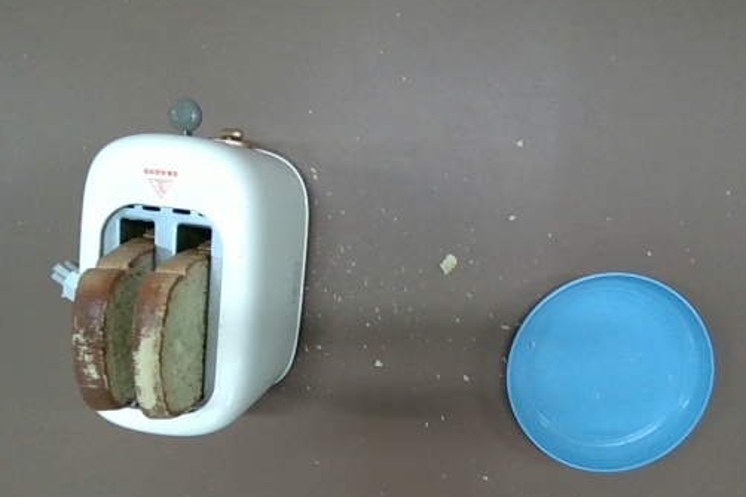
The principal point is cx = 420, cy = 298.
**Question:** Roughly where is the bread slices relative to the camera, in cm? Use x forward, y right, z up for the axes and give x, y, z.
**Answer:** (34.5, -16.3, -2.0)

**Question:** Assuming the axes x forward, y right, z up, what is the location of the toaster in cm relative to the camera?
**Answer:** (43.0, -12.0, 0.4)

